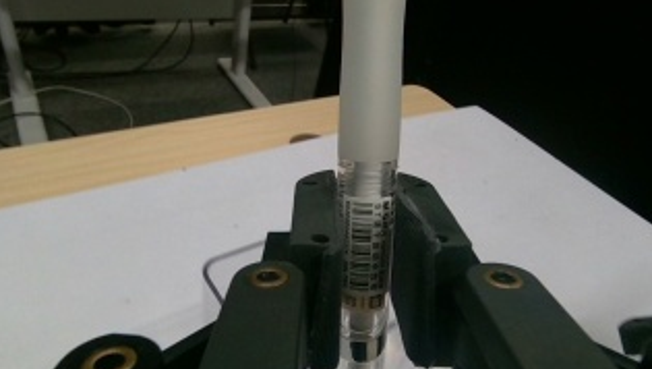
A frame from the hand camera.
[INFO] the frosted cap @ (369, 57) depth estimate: 0.085 m.
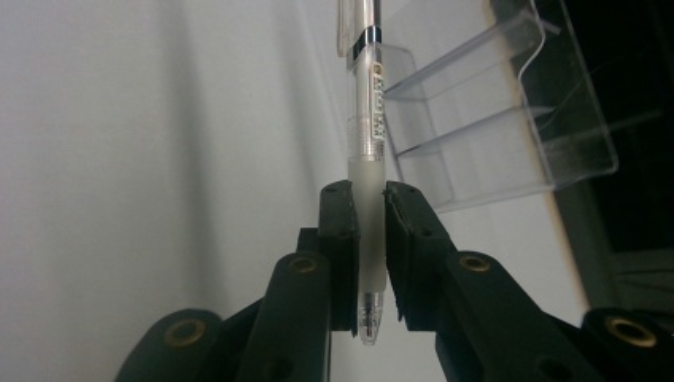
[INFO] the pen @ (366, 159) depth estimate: 0.090 m.
